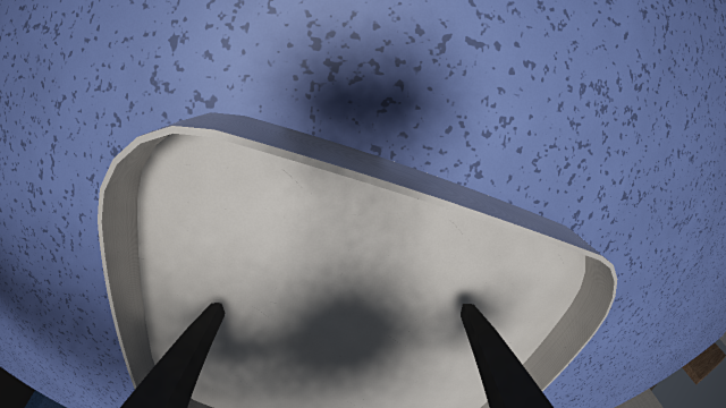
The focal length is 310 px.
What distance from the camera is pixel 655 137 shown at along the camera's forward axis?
0.374 ft

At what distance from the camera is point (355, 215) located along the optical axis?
116mm

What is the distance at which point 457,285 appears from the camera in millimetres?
133

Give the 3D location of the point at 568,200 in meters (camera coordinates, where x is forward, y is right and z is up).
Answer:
(0.124, 0.097, 0.002)

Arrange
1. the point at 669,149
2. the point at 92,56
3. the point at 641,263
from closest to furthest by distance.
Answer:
the point at 92,56, the point at 669,149, the point at 641,263

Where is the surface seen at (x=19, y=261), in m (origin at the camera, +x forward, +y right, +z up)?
(0.116, -0.238, -0.040)

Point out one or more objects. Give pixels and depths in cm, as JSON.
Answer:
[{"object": "tray", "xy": [331, 270], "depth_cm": 12.5}]

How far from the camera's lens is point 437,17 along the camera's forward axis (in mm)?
92

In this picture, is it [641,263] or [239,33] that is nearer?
[239,33]

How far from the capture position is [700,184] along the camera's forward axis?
0.130 metres

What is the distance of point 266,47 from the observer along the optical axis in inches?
3.62

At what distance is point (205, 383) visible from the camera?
15.5 cm

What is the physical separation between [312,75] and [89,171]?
11.1 centimetres

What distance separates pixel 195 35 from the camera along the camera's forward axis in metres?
0.087

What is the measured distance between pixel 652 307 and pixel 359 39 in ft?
1.005

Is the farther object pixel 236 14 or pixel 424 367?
pixel 424 367

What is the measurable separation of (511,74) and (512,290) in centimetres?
10.1

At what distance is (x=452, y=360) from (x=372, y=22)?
0.561 feet
